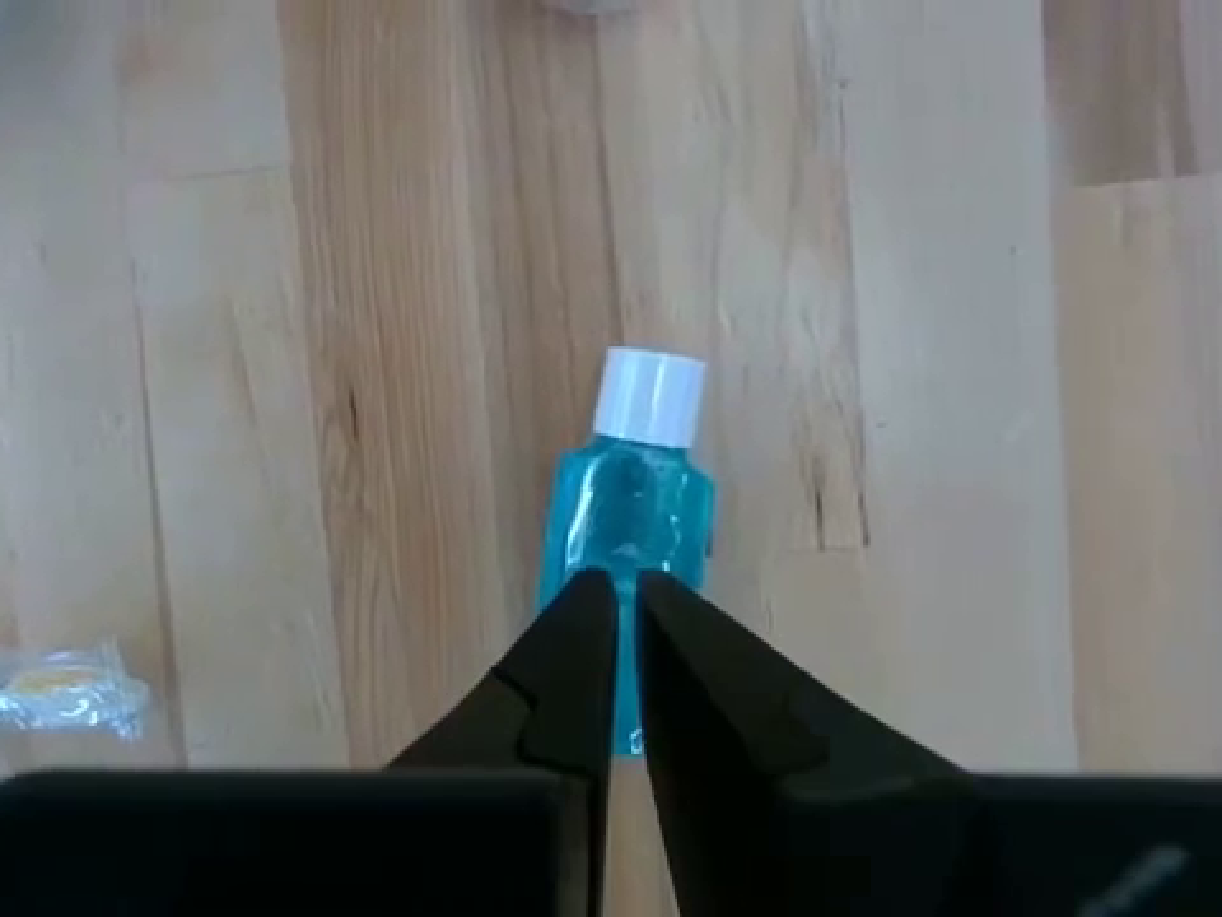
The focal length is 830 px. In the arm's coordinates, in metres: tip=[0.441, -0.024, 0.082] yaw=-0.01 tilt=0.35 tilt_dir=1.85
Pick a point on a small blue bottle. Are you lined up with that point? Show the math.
Small blue bottle: pixel (632, 505)
Spot straight below the gripper: (628, 539)
Error right in the image ≈ 0.001 m
Error up in the image ≈ 0.007 m
Image right, in the arm's axes = (cos(yaw), sin(yaw)) = (cos(-0.01), sin(-0.01)) = (1.000, -0.010)
Image up, in the arm's axes = (-sin(yaw), cos(yaw)) = (0.010, 1.000)
Move = error right × image right + error up × image up = 0.001 × (1.000, -0.010) + 0.007 × (0.010, 1.000) = (0.001, 0.007) m
Goal = tip + move = (0.441, -0.024) + (0.001, 0.007) = (0.442, -0.017) m
Distance to move = √(0.001² + 0.007²) = 0.007 m
Lined up (within 0.02 m)? 0.007 < 0.02, so yes
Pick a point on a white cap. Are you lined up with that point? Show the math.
White cap: pixel (650, 403)
Spot straight below the gripper: (628, 539)
Error right in the image ≈ 0.005 m
Error up in the image ≈ 0.029 m
Image right, in the arm's axes = (cos(yaw), sin(yaw)) = (cos(-0.01), sin(-0.01)) = (1.000, -0.010)
Image up, in the arm's axes = (-sin(yaw), cos(yaw)) = (0.010, 1.000)
Move = error right × image right + error up × image up = 0.005 × (1.000, -0.010) + 0.029 × (0.010, 1.000) = (0.005, 0.029) m
Goal = tip + move = (0.441, -0.024) + (0.005, 0.029) = (0.446, 0.005) m
Distance to move = √(0.005² + 0.029²) = 0.029 m
Lined up (within 0.02 m)? 0.029 ≥ 0.02, so no
